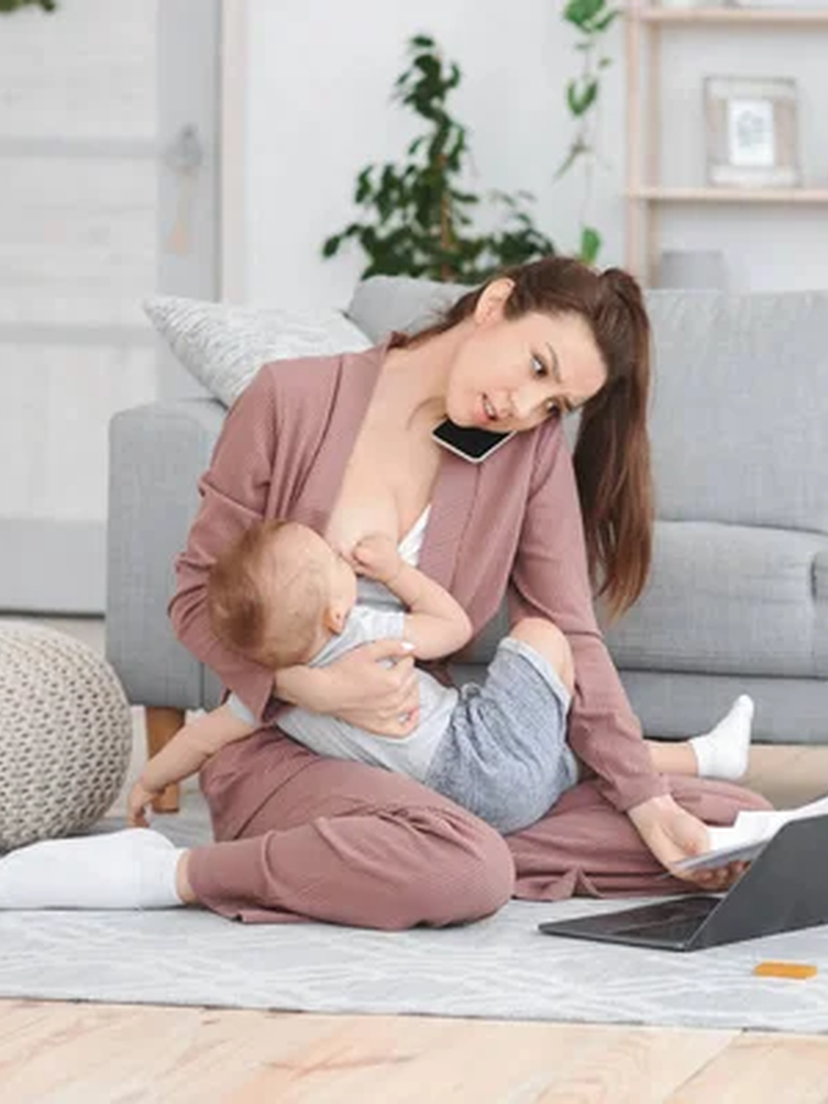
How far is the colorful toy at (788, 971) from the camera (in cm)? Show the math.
Opposite edges: (754, 968), (816, 972)
True size ≈ 6.4 cm
Size in pixels = √((816 − 754)² + (972 − 968)²) = 62 px
Focal length ≈ 2580 px
Depth = focal length × true size ÷ size in pixels = 2580 × 6.4 ÷ 62 = 266.3 cm
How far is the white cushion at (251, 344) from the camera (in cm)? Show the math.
Opposite edges: (150, 321), (370, 343)
True size ≈ 33.6 cm
Size in pixels = √((370 − 150)² + (343 − 321)²) = 221 px
Depth = focal length × true size ÷ size in pixels = 2580 × 33.6 ÷ 221 = 392.3 cm
